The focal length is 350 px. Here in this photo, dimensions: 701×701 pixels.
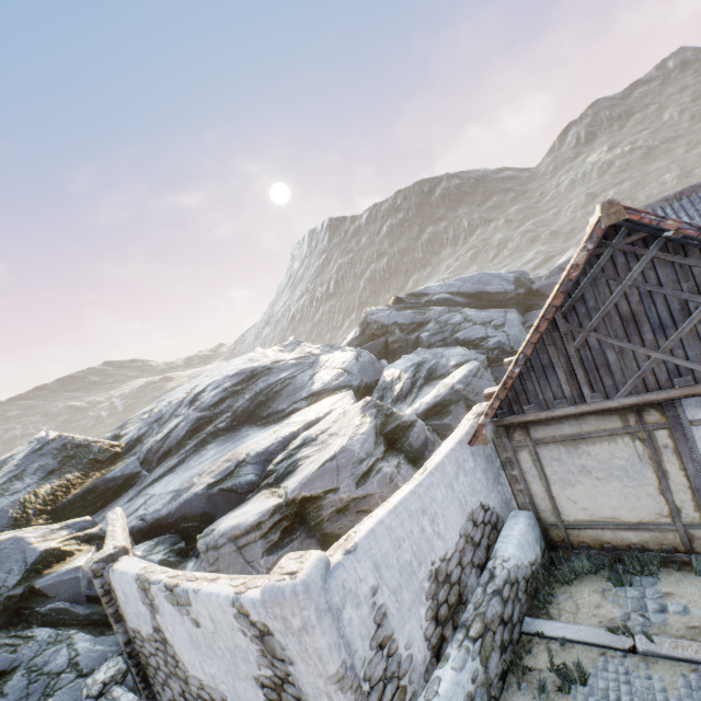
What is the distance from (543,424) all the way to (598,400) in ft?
3.63

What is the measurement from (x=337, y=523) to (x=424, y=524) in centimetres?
394

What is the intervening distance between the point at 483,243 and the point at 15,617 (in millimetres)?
83578

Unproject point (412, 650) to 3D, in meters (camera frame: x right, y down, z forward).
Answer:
(0.86, 4.15, 4.86)

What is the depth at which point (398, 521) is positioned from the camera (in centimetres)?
527

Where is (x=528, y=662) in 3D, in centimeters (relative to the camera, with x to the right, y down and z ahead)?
(273, 478, 538)

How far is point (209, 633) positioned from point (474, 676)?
3873 mm

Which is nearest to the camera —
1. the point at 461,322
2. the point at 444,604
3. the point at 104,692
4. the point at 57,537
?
the point at 444,604

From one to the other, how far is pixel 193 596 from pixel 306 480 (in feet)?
13.2

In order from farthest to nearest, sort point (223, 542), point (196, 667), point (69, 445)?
point (69, 445) > point (223, 542) > point (196, 667)

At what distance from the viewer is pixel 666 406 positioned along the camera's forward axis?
5.57 metres

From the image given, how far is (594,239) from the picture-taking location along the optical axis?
15.8 ft

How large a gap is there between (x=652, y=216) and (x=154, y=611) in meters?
9.94

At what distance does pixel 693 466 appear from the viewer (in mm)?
5562

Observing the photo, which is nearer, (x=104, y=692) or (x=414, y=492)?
(x=414, y=492)

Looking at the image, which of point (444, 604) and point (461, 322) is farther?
point (461, 322)

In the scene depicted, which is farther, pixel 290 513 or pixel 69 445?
pixel 69 445

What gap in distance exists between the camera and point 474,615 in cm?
546

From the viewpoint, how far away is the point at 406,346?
24.5 metres

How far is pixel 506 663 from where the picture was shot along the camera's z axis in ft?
17.3

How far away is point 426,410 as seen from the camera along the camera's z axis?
15.1 metres

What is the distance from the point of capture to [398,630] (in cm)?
477

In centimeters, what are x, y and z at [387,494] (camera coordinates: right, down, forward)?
(91, 358, 871)
